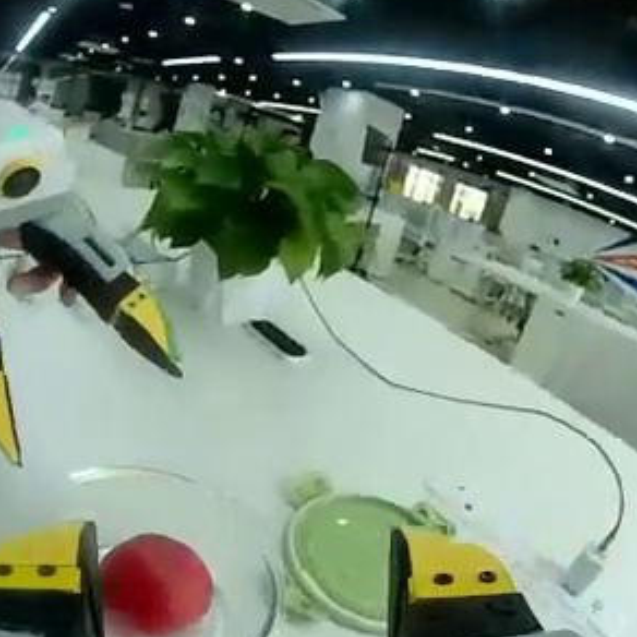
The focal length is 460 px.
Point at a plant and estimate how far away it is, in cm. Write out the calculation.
Pixel: (249, 201)
Opposite edges: (151, 203), (361, 203)
Apparent span = 361 − 151 = 210 px
Real span ≈ 30.3 cm
Depth = focal length × real span ÷ apparent span = 460 × 30.3 ÷ 210 = 66.4 cm
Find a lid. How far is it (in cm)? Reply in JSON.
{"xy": [352, 561], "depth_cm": 35.2}
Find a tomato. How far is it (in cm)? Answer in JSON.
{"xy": [158, 583], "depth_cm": 23.5}
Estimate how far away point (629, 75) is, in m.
2.444
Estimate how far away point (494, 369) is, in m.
0.958
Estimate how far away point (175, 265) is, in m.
0.819
